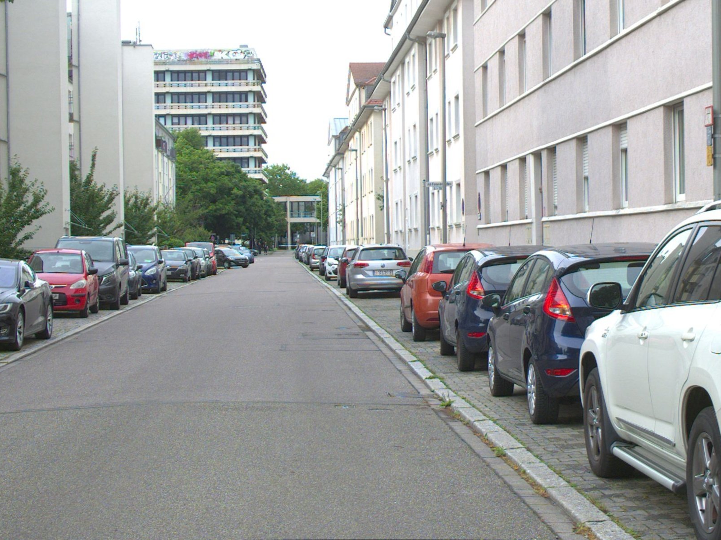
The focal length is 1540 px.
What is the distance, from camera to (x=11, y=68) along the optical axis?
215 feet

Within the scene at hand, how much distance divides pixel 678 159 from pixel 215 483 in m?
15.0

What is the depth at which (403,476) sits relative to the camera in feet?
33.5

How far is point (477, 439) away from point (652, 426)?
3.92m

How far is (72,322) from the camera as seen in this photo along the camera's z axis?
104 feet

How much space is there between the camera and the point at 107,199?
74.5m

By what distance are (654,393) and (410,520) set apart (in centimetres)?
150

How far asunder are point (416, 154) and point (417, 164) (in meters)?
0.47

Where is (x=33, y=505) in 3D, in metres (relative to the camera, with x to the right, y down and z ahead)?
(-1.95, 1.39, 9.23)

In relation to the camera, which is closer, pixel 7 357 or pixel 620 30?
pixel 7 357

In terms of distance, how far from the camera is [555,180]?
36007 millimetres

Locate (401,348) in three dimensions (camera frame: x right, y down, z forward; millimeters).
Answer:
(600, 1148, 22797)

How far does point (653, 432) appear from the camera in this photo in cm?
846

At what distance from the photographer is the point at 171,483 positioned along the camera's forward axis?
9.94 metres

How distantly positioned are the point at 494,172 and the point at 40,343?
73.6 ft

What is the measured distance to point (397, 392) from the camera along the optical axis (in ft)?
53.1

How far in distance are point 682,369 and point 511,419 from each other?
558 cm

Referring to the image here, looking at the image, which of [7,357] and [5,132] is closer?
[7,357]

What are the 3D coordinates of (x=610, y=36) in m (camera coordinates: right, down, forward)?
(4.61, -4.28, 28.43)

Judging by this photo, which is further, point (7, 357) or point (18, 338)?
point (18, 338)

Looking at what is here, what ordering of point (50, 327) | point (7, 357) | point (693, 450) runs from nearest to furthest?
point (693, 450) → point (7, 357) → point (50, 327)

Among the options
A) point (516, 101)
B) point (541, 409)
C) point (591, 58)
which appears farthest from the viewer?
point (516, 101)

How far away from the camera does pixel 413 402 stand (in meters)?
15.2
